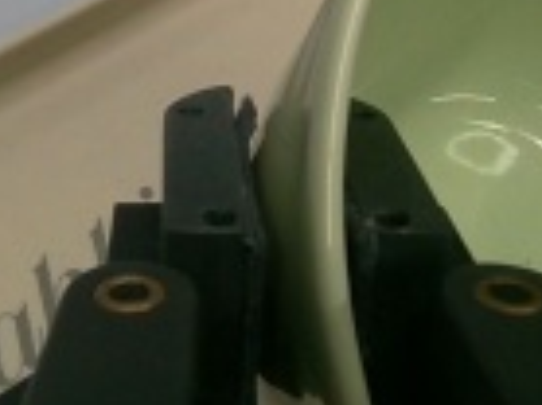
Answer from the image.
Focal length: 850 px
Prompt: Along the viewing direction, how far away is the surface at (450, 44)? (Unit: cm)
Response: 13.1 centimeters

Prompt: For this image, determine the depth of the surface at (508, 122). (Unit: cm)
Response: 14.6 centimeters

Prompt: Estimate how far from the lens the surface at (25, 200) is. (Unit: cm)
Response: 16.7 centimeters

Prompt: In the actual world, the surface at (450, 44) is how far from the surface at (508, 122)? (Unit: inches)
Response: 0.9 inches

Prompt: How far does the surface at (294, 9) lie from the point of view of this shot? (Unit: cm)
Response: 20.6 centimeters

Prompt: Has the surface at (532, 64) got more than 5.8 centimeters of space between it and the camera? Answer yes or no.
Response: yes

